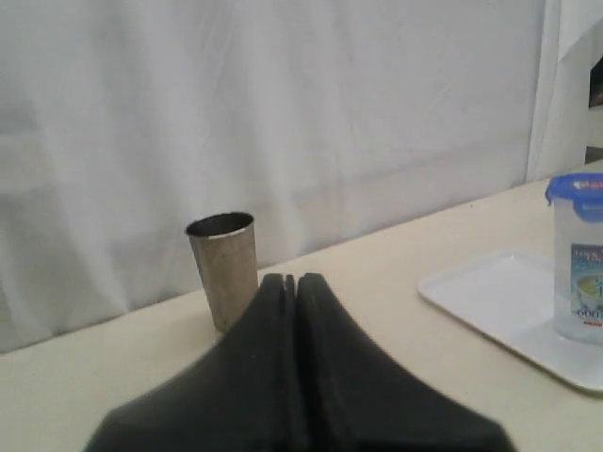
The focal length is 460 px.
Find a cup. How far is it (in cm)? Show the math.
Pixel: (225, 268)
Edge pixels: (201, 279), (256, 262)
Size in pixels = sqrt((256 - 201)**2 + (279 - 262)**2) = 58 px
Physical size ~ 7.1 cm
Depth = focal length * physical size / size in pixels = 460 * 7.1 / 58 = 56.3 cm
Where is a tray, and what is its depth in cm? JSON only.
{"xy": [500, 300], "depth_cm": 59.9}
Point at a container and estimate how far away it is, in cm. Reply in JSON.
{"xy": [581, 273], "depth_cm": 47.7}
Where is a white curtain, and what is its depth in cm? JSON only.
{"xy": [283, 113], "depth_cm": 73.7}
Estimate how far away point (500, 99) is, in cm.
94.3
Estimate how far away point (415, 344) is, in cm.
54.0
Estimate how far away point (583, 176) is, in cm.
49.7
